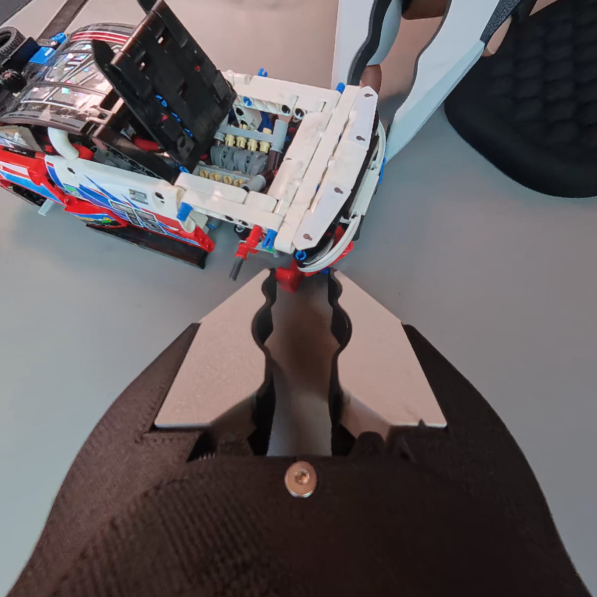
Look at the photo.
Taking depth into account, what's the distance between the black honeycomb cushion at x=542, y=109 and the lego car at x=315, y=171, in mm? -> 139 mm
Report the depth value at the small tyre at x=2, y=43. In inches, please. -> 10.7 in
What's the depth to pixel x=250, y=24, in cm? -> 24.5 cm
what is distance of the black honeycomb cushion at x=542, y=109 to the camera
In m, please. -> 0.148 m
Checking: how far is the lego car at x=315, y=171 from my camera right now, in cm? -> 13.0 cm
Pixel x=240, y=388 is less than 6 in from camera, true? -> Yes
